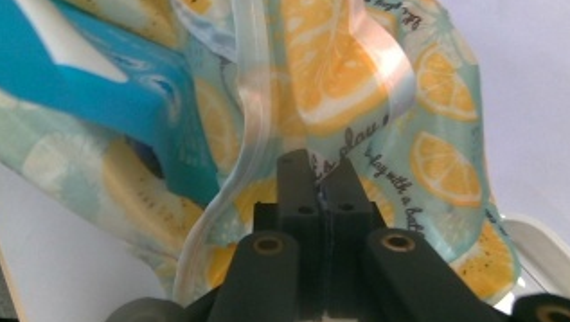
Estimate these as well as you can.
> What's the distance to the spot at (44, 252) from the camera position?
33.2 cm
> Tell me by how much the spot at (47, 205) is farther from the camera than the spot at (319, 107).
23.9 cm
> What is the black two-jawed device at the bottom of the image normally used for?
Gripping and holding objects
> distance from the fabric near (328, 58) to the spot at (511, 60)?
24.4 cm
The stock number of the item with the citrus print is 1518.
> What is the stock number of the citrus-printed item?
1518
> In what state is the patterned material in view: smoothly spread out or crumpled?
The patterned material is crumpled.
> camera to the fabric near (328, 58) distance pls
10.8 cm
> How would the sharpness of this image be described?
Slightly soft and grainy
